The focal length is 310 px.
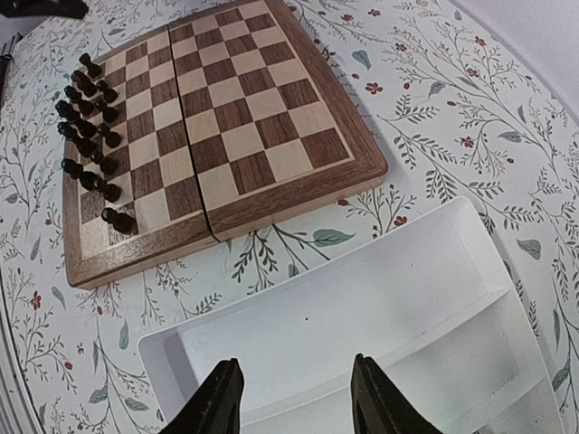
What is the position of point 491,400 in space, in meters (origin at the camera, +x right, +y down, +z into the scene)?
(0.156, 0.144, 0.174)

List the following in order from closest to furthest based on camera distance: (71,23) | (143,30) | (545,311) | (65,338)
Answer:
(545,311), (65,338), (143,30), (71,23)

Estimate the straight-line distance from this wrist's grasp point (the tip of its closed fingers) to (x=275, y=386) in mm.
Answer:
132

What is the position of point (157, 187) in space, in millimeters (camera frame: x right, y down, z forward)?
(-109, -22, 236)

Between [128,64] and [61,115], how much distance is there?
0.113 metres

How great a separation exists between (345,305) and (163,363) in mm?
144

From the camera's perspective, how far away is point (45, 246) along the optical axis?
0.255 m

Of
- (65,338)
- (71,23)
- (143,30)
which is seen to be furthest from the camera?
(71,23)

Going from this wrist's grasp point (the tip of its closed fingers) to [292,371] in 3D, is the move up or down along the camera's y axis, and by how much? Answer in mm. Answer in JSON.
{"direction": "down", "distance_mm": 61}

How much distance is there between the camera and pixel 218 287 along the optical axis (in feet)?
0.762

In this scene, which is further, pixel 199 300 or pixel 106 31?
pixel 106 31

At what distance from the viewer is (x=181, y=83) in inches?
10.73

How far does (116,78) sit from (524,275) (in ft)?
1.509

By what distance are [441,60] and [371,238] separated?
23.3cm

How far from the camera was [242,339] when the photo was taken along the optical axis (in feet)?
0.705

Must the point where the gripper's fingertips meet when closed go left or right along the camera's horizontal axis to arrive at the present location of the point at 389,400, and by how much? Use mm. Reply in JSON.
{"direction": "right", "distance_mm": 23}

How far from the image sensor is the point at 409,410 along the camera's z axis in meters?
0.060

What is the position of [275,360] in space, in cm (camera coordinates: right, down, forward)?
(-1.1, 10.6, 20.9)

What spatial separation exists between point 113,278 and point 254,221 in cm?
13.5

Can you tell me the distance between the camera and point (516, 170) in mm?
245

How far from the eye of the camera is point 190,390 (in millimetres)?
200

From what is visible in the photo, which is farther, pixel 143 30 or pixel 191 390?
pixel 143 30

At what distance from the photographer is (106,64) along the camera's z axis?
0.988ft

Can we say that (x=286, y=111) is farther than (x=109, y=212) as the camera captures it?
Yes

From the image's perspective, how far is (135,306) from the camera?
0.230 metres

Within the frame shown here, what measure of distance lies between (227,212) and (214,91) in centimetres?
12.2

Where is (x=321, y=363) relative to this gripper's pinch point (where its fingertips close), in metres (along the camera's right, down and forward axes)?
(0.021, 0.056, 0.112)
